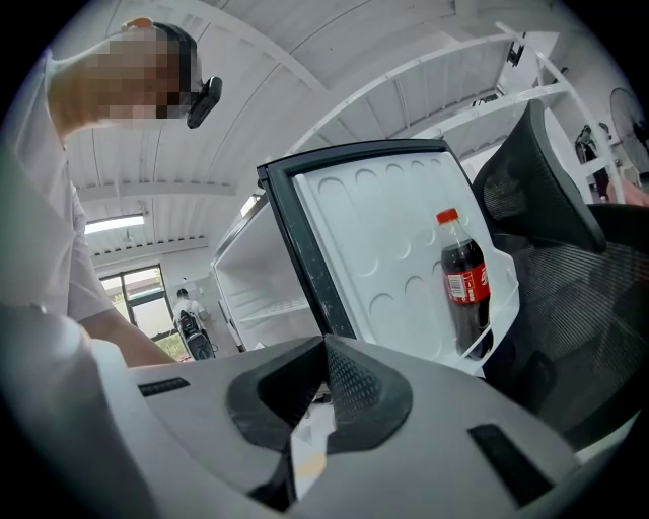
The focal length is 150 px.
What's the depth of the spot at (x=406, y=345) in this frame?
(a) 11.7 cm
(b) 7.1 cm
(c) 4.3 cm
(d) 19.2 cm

(d)

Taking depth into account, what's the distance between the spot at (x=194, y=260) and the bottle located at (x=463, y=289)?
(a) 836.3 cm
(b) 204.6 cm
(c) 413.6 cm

(c)

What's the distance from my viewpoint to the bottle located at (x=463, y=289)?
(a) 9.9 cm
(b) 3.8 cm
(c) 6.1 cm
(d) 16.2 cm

(d)

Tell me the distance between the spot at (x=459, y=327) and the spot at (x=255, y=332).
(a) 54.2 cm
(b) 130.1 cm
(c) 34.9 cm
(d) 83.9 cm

(a)

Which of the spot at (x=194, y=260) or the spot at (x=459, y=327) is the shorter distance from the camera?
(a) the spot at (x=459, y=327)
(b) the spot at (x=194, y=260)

(a)

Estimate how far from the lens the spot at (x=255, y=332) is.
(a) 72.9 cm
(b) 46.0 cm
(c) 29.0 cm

(b)

